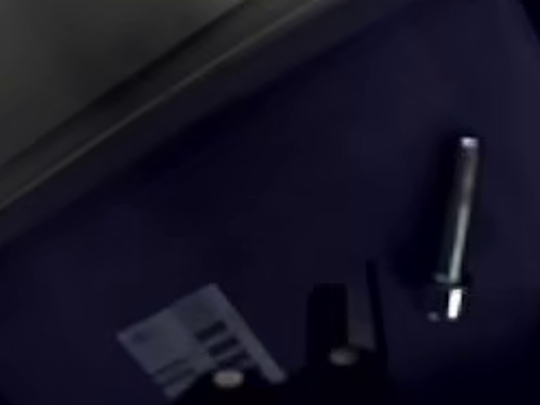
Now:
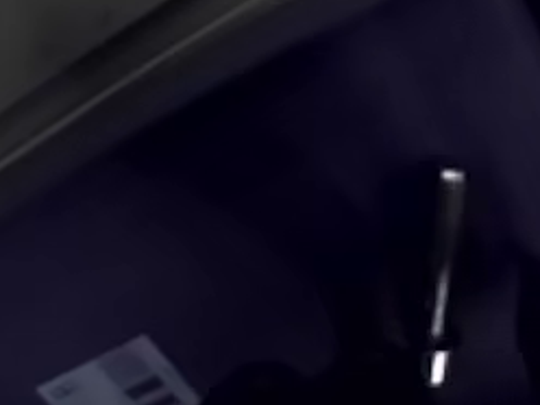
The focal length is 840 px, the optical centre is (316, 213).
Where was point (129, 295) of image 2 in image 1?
[202, 248]
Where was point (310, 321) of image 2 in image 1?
[352, 269]
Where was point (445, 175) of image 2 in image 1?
[463, 142]
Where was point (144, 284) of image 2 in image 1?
[215, 239]
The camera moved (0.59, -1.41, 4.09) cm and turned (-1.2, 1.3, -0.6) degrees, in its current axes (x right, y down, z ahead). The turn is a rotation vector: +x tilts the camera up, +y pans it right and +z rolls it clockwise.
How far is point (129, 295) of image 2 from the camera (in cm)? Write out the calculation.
Match in image 1: (202, 248)
Lens distortion: small
With the camera's turn undone = (202, 248) rotated by (1.2, -1.3, 0.6) degrees = (182, 229)
Parallax in y = 229 - 295 = -66 px
Pixels from centre = 229 - 213 = 16 px
Depth = (focal length * move down - pixels from centre * move ahead) / parallax = (840 * (-1.41) - 16 * 4.09) / (-66) = (-1184.4 - 65.44) / (-66) = -1249.84 / (-66) = 18.9 cm
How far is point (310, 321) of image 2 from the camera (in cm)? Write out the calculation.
Match in image 1: (352, 269)
Lens distortion: small
With the camera's turn undone = (352, 269) rotated by (1.2, -1.3, 0.6) degrees = (332, 252)
Parallax in y = 252 - 321 = -69 px
Pixels from centre = 252 - 213 = 39 px
Depth = (focal length * move down - pixels from centre * move ahead) / parallax = (840 * (-1.41) - 39 * 4.09) / (-69) = (-1184.4 - 159.51) / (-69) = -1343.91 / (-69) = 19.5 cm
